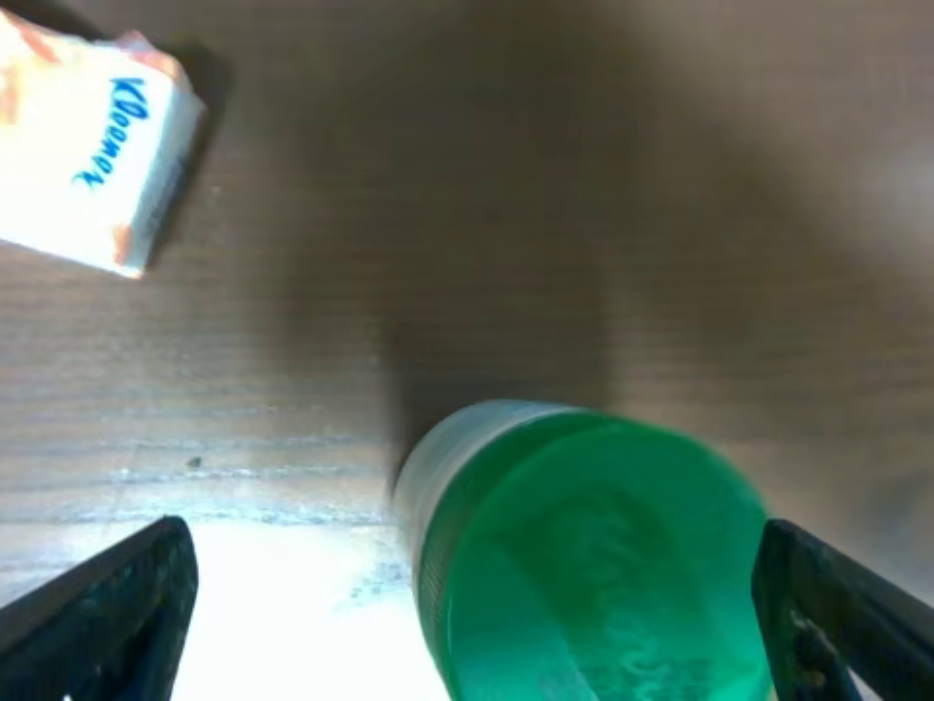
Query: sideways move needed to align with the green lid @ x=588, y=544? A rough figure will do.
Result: right by 2 cm
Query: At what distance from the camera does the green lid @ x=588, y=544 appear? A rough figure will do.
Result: 10 cm
